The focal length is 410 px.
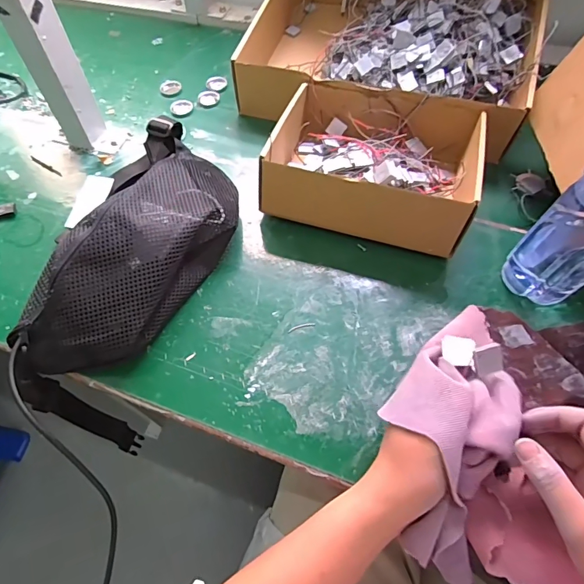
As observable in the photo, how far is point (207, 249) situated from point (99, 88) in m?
0.41

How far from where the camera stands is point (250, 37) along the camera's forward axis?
0.53 meters

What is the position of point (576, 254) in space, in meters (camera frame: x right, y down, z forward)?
(0.232, -0.030, 0.356)

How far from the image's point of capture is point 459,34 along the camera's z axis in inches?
21.56

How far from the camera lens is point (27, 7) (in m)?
0.38

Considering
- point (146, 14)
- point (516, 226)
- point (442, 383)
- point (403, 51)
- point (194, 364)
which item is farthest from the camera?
point (146, 14)

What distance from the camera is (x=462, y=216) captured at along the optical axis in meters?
0.38

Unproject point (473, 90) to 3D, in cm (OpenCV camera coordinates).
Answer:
(22.3, -24.9, 52.6)

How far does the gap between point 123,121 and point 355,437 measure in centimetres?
52.3

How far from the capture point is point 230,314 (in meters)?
0.40

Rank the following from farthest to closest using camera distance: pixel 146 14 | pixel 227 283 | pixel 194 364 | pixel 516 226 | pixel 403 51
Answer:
pixel 146 14 → pixel 403 51 → pixel 516 226 → pixel 227 283 → pixel 194 364

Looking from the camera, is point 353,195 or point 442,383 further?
point 353,195

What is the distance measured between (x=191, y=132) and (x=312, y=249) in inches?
10.34

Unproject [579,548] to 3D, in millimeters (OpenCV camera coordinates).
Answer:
(162, 146, 245)

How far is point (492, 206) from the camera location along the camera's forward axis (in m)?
0.49

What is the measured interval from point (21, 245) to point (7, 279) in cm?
4.7

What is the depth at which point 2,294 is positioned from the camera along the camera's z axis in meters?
0.40

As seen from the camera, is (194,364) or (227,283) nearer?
(194,364)

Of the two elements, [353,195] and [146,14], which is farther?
[146,14]

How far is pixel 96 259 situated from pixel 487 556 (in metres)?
0.38

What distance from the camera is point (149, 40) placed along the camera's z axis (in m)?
0.68

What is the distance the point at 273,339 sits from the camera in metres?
0.38

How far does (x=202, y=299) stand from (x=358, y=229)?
0.571 feet
